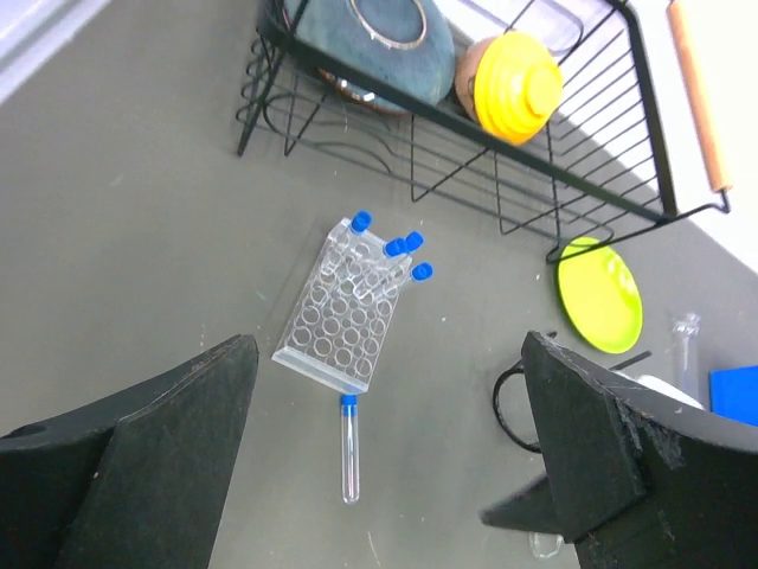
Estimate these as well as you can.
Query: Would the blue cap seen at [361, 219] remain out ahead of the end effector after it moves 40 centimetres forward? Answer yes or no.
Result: no
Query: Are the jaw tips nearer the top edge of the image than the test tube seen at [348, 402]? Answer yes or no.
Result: yes
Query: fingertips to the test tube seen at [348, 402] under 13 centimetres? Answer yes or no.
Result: no
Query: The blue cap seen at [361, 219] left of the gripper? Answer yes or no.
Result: yes
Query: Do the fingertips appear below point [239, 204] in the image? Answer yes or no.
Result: yes
